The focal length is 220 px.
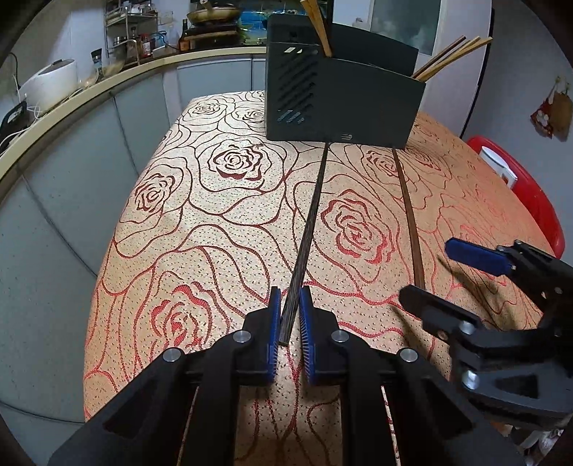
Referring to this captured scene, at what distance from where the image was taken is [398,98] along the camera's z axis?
0.227 m

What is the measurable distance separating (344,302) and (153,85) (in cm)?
111.2

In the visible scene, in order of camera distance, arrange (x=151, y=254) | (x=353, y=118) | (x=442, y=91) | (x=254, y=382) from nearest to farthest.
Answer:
(x=254, y=382)
(x=151, y=254)
(x=353, y=118)
(x=442, y=91)

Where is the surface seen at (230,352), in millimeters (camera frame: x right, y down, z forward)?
(-19, 40, 66)

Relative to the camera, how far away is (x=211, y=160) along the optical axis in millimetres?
230

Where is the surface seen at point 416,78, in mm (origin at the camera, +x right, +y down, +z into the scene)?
(172, -208, 207)

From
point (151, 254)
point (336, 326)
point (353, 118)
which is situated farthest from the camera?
point (353, 118)

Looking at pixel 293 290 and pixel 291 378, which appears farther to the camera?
pixel 293 290

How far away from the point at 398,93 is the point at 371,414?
1.036 feet

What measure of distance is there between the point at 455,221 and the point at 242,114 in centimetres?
34.8

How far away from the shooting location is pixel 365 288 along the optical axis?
0.454 ft

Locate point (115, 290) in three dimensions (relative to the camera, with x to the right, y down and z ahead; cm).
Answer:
(-12.2, 4.0, 12.1)

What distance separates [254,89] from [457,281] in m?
1.116

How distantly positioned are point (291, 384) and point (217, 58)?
3.822ft

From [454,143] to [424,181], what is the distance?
292 mm

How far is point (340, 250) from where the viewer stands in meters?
0.158

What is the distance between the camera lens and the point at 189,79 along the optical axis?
0.825 meters

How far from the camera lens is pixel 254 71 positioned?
0.853 metres

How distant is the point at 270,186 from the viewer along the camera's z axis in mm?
203

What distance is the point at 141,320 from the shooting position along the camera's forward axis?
111 millimetres

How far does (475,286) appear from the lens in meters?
0.140

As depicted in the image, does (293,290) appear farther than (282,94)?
No

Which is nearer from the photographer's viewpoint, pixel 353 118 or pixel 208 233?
pixel 208 233
